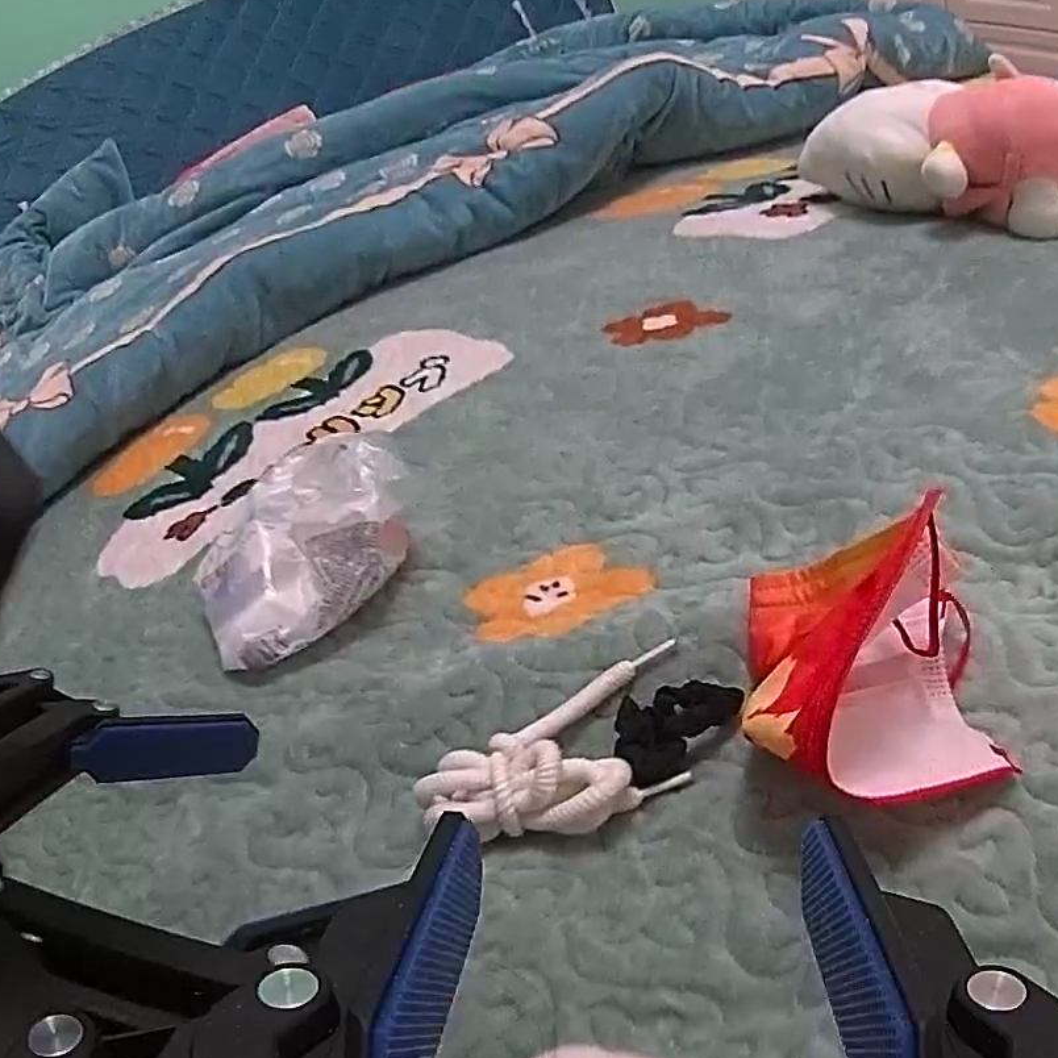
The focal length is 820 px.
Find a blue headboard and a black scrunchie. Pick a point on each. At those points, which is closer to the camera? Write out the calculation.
Blue headboard: pixel (266, 41), depth ~ 138.3 cm
Black scrunchie: pixel (674, 721), depth ~ 28.6 cm
Compare the depths: 28.6 < 138.3
Closer to the camera: black scrunchie
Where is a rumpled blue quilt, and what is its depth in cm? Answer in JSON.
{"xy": [423, 187], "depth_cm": 73.7}
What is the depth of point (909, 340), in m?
0.45
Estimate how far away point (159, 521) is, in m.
0.52
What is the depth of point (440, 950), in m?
0.10
